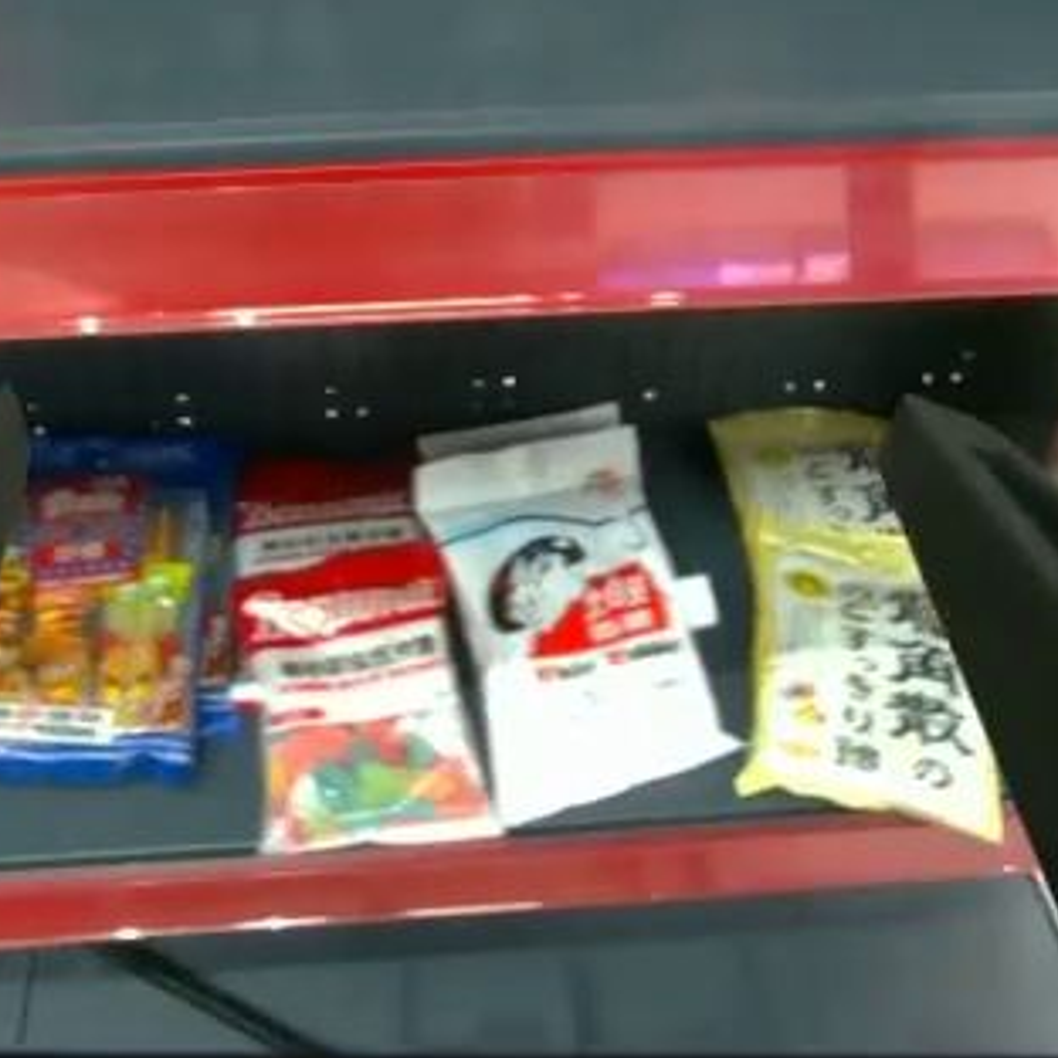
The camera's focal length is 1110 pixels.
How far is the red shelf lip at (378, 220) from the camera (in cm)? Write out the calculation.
True size ~ 3.8 cm
Opposite edges: (376, 163), (383, 319)
Apparent size = sqrt((383 - 376)**2 + (319 - 163)**2) = 156 px
Depth = focal length * true size / apparent size = 1110 * 3.8 / 156 = 27.0 cm
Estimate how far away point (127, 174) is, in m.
0.274
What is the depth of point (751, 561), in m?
0.689
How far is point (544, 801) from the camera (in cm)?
58.9
